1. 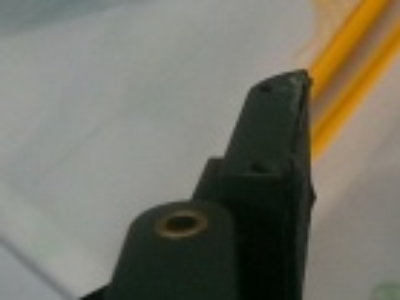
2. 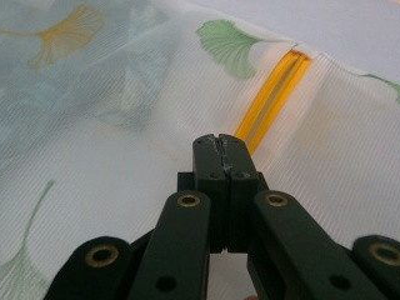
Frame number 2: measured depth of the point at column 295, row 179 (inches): 5.0
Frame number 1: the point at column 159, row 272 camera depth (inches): 2.7
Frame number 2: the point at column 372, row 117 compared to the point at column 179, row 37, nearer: point at column 372, row 117
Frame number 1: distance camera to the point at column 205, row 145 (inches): 6.6
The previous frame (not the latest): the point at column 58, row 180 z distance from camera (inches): 7.2
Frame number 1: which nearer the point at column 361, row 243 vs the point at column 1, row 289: point at column 361, row 243
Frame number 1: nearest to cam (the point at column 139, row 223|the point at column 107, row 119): point at column 139, row 223
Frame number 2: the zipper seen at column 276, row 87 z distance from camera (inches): 5.9
